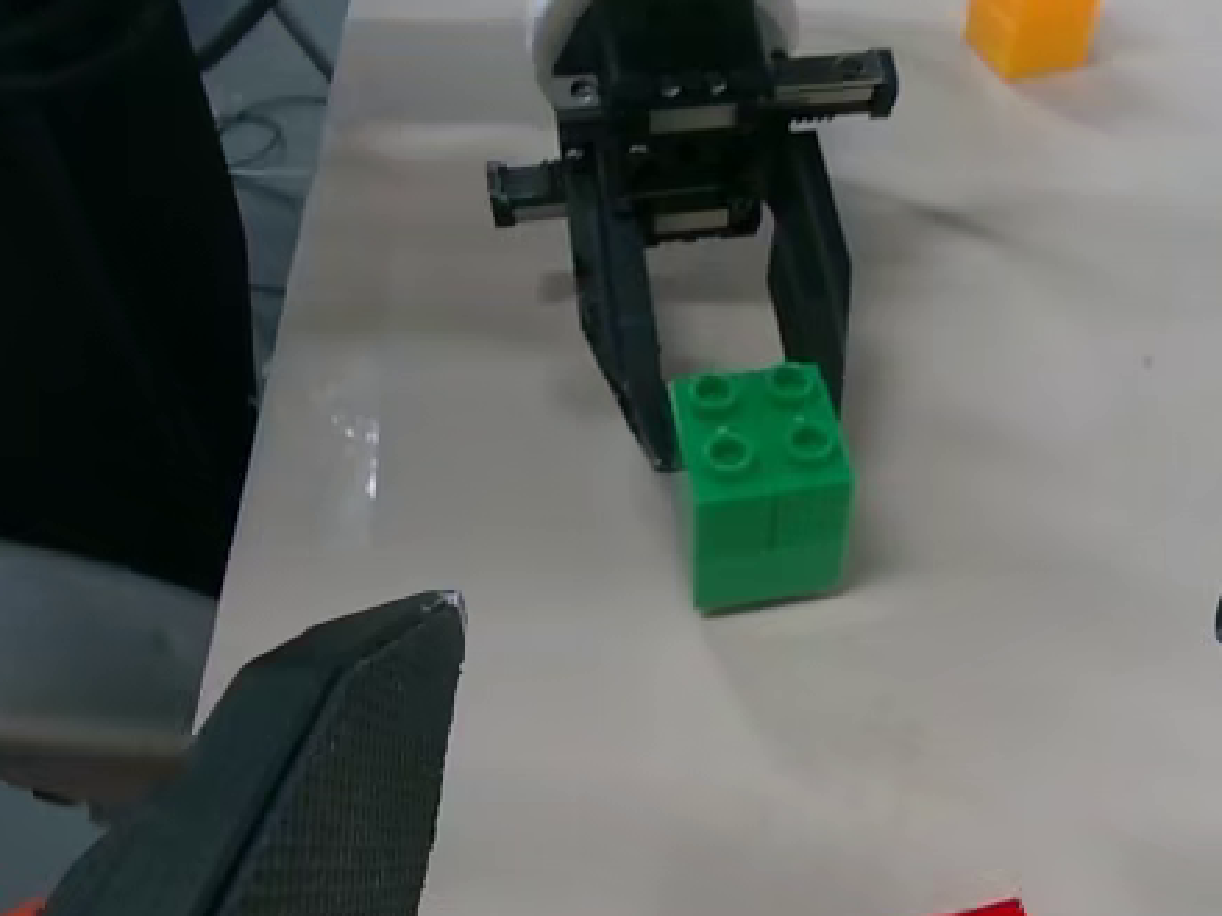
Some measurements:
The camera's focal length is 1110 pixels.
> How wide is the green cube located at column 764, row 449 from the gripper's point of view?
1: 16 millimeters
2: 30 millimeters
2: 30 millimeters
> How long is the green cube located at column 764, row 449 please?
1: 24 millimeters
2: 45 millimeters
3: 13 millimeters
2: 45 millimeters
> I'd like the distance from the camera to the green cube located at column 764, row 449.
1: 341 millimeters
2: 566 millimeters
3: 205 millimeters
3: 205 millimeters
